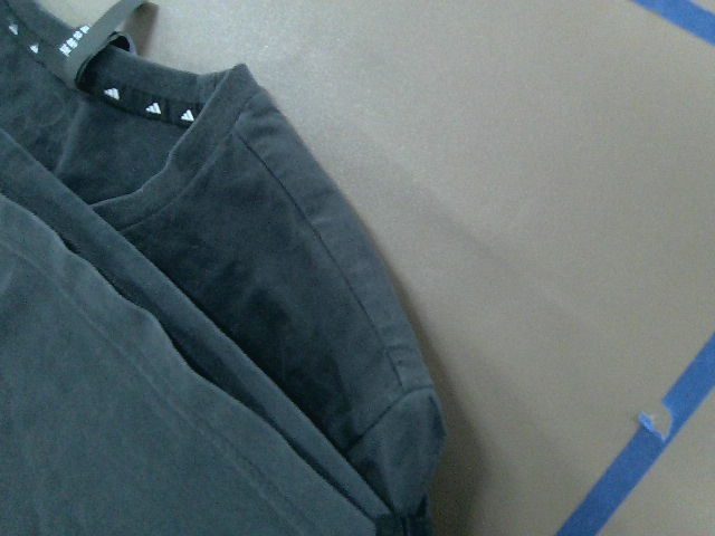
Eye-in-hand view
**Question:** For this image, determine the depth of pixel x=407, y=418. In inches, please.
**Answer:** Roughly 6.8 in

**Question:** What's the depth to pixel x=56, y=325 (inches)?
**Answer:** Roughly 8.8 in

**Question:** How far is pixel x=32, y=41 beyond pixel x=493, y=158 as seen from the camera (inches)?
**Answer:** Roughly 2.1 in

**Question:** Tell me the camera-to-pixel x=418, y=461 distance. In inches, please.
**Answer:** Roughly 6.7 in

